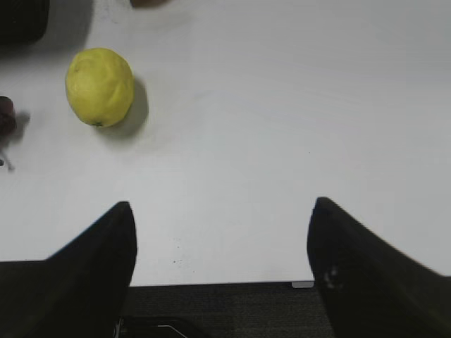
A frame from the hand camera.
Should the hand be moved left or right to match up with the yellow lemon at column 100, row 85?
left
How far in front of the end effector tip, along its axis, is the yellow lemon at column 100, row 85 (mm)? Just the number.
227
